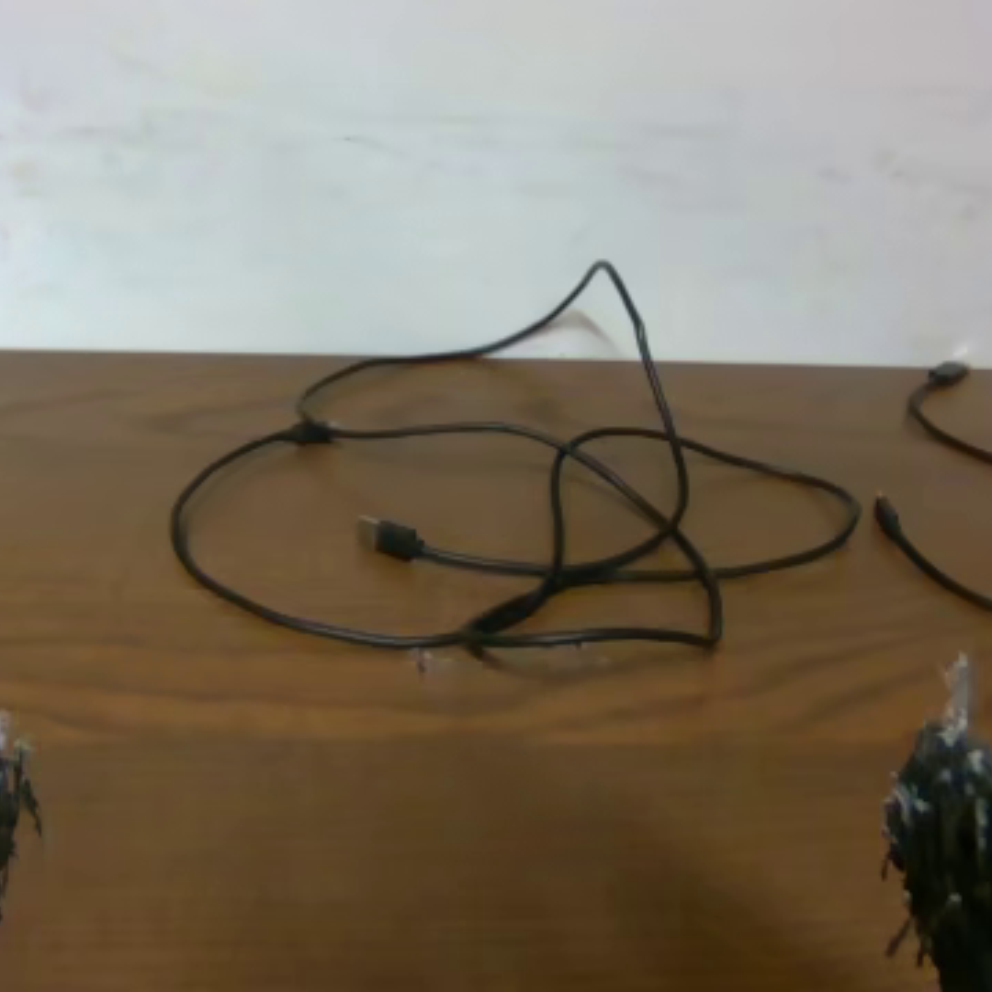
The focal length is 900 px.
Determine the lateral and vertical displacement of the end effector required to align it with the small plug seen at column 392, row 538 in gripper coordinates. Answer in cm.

left: 1.9 cm and down: 12.2 cm

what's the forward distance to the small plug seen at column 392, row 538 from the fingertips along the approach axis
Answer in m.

~0.299 m

